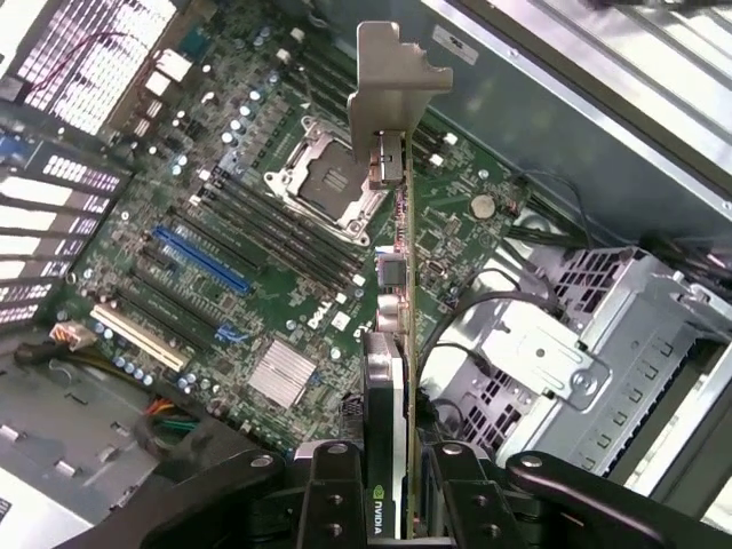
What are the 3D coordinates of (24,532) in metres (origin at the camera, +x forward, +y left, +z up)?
(0.235, 0.179, -0.133)

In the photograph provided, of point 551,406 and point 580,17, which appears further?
point 580,17

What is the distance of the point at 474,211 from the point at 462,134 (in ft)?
0.21

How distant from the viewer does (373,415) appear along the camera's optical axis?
0.13 meters

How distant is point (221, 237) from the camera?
1.227 ft

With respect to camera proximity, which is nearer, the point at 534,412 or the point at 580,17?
the point at 534,412

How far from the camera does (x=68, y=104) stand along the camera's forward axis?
1.219 ft

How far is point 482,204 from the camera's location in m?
0.37

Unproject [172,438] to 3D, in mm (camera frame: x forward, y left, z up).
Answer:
(325, 140, -116)

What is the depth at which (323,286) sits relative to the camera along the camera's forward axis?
0.36 m

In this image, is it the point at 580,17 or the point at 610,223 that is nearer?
the point at 610,223

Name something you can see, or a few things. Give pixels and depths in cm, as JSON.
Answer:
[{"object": "metal drive cage", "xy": [550, 355], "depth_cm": 30.3}, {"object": "bracket", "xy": [395, 80], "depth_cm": 12.1}, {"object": "empty processor socket", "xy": [320, 172], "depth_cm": 37.2}, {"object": "motherboard", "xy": [287, 252], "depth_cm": 37.5}, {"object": "gpu", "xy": [383, 388], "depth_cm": 13.0}]

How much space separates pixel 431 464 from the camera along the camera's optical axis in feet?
0.34

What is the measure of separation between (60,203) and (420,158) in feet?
0.89

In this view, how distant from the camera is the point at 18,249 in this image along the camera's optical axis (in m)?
0.30

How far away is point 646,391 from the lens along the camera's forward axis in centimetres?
30.5

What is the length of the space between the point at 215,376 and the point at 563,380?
0.892ft

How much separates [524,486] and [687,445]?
206mm
